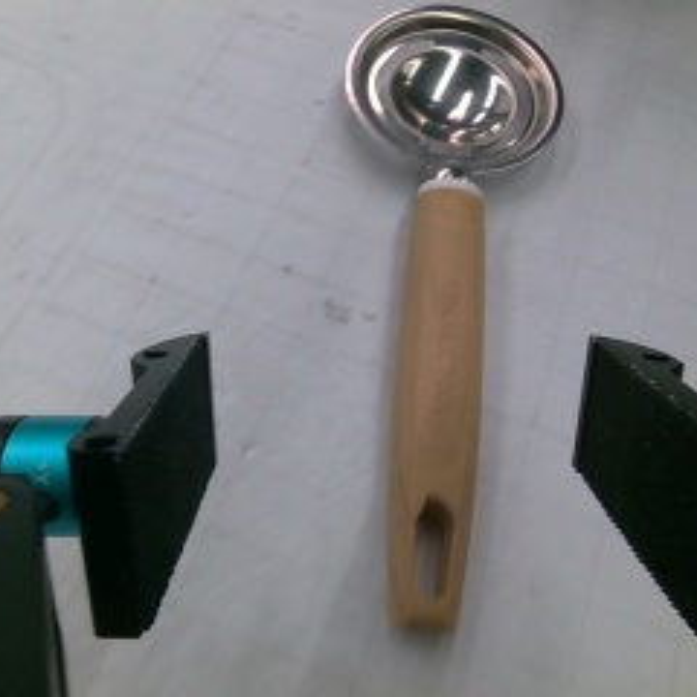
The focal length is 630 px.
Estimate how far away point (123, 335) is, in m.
0.18
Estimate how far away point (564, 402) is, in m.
0.18
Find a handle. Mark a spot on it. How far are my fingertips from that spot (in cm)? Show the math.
Where the fingertips would meet: at (390, 390), depth: about 11.4 cm
Handle: at (437, 399), depth: about 16.2 cm
Forward = object depth - fingertip depth = 16.2 - 11.4 = 4.8 cm
Right of the fingertips: about 1.6 cm
Down from the fingertips: about 0.6 cm
Distance = sqrt(forward^2 + right^2 + down^2) = sqrt(4.8^2 + 1.6^2 + 0.6^2) = 5.1 cm
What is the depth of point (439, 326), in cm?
16.9
